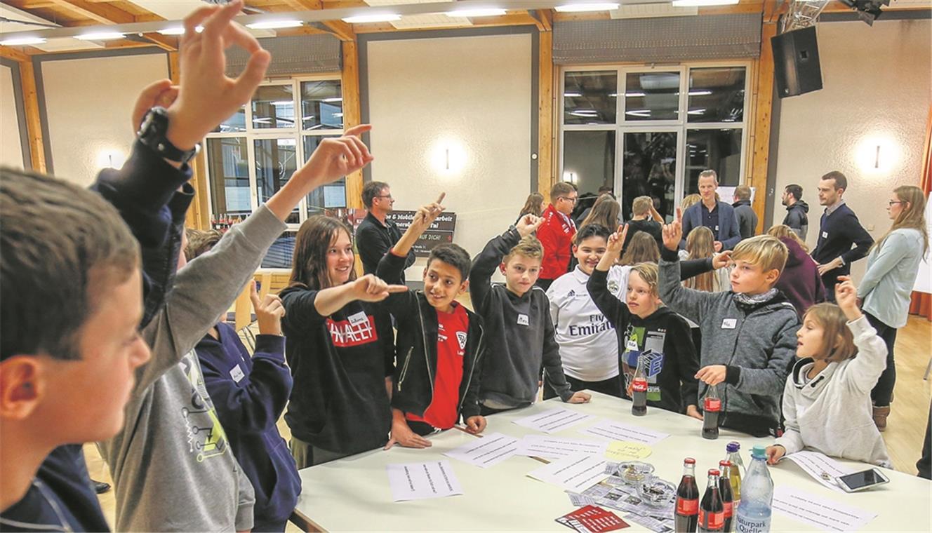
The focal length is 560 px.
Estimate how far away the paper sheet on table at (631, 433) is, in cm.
196.6
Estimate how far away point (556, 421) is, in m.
2.10
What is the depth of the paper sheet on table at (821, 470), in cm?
168.2
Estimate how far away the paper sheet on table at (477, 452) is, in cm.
183.3
